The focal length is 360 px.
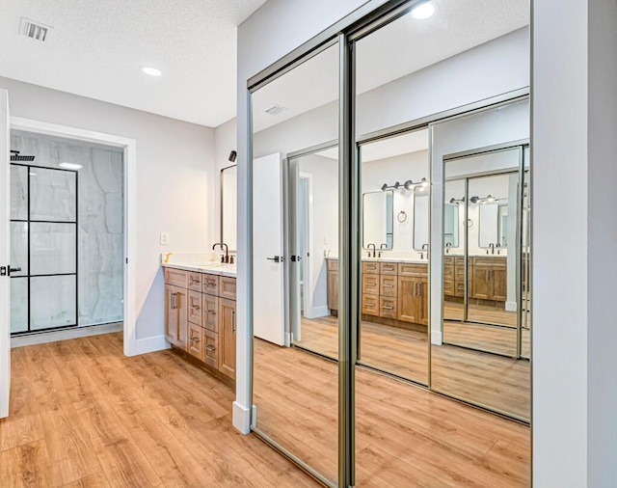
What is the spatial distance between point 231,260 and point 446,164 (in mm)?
2548

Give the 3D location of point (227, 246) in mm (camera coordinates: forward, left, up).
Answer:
(3883, 880, -26)

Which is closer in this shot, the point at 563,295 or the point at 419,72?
the point at 563,295

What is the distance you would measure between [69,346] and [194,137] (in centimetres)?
262

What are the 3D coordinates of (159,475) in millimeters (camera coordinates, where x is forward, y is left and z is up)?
(1716, 711, -1107)

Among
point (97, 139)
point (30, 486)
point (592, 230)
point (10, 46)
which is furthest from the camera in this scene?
point (97, 139)

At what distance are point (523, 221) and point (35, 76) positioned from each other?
11.6 feet

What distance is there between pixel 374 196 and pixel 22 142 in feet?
14.1

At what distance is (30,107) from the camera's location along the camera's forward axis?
9.80ft

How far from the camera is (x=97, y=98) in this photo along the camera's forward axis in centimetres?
330

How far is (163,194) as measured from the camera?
3760 millimetres

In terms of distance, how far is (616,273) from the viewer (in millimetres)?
924

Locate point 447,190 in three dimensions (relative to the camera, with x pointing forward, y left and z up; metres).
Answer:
(1.87, -0.72, 0.28)

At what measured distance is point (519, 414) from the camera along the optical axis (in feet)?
4.40

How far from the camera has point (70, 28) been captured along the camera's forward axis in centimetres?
221

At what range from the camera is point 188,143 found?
13.0ft

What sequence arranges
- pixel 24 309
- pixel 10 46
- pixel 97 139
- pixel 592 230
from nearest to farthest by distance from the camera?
pixel 592 230
pixel 10 46
pixel 97 139
pixel 24 309

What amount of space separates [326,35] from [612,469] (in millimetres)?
1812

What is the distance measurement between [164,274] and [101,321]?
162 cm

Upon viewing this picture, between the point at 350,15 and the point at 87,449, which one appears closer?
the point at 350,15

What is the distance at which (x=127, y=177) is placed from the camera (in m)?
3.54

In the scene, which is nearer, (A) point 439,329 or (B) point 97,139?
(A) point 439,329

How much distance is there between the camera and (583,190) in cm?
85
